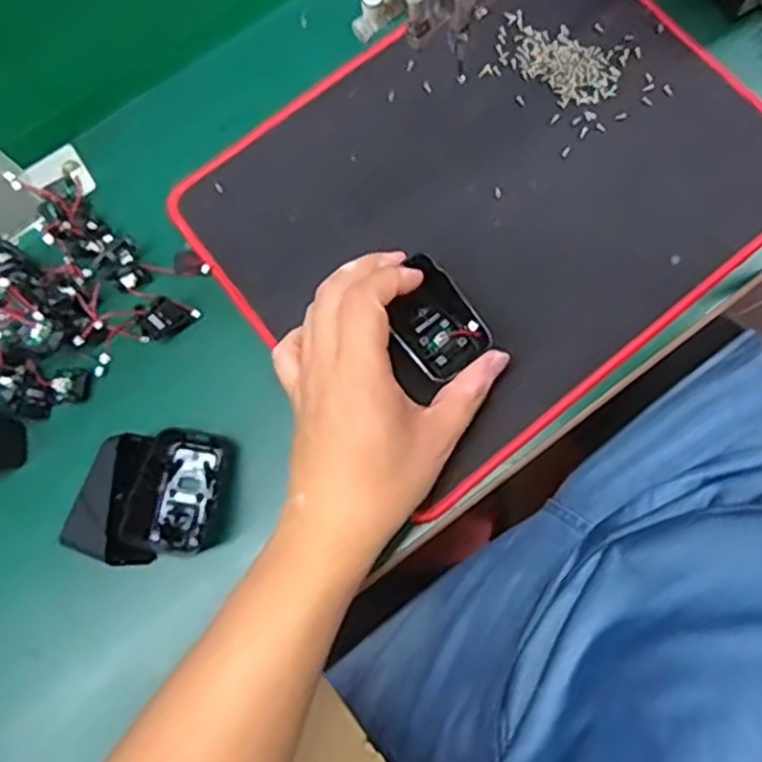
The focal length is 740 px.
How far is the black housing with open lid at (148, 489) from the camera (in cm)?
41.9
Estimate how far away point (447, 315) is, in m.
0.415
